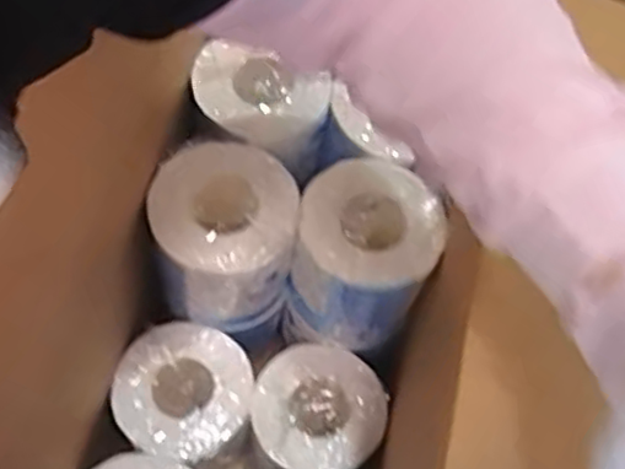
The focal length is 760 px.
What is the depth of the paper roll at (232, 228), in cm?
54.6
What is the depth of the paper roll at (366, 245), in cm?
55.3
